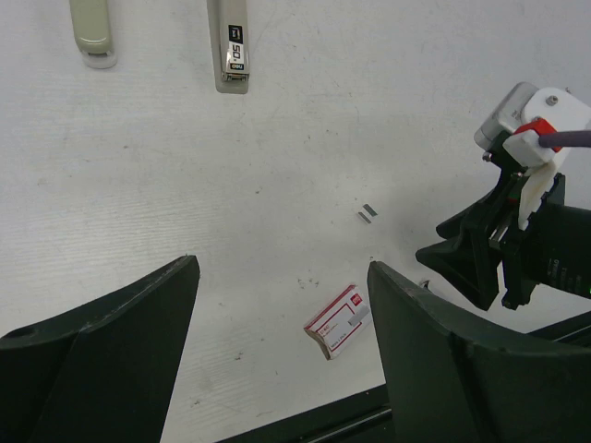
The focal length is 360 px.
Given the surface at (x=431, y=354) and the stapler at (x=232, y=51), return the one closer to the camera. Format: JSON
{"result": "surface at (x=431, y=354)"}

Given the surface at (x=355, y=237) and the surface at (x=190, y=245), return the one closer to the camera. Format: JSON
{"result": "surface at (x=190, y=245)"}

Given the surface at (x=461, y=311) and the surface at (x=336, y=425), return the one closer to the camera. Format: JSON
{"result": "surface at (x=461, y=311)"}

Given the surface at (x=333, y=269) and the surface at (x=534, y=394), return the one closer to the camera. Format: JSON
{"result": "surface at (x=534, y=394)"}

